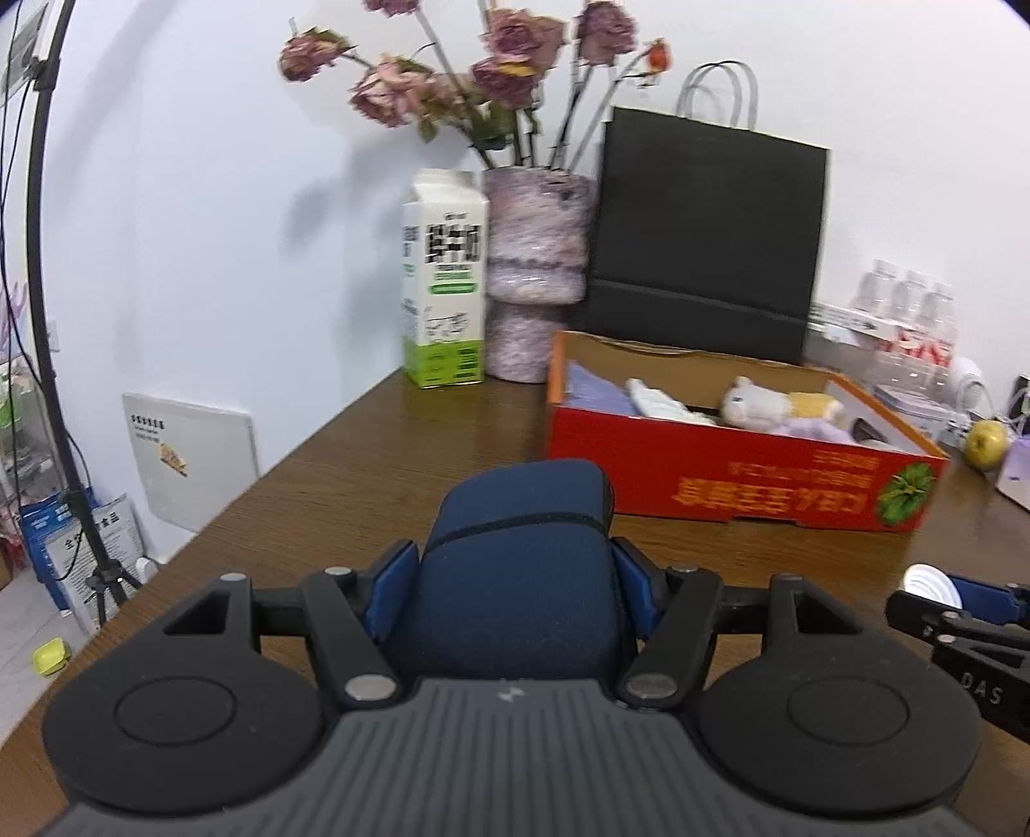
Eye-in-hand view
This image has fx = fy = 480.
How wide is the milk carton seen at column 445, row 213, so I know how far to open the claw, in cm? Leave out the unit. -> 8.4
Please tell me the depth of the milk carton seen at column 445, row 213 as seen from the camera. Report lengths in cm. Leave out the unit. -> 44.1
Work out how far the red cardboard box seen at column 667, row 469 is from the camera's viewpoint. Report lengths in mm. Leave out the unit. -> 289
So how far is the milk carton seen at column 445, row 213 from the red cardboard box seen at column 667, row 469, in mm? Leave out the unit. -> 327
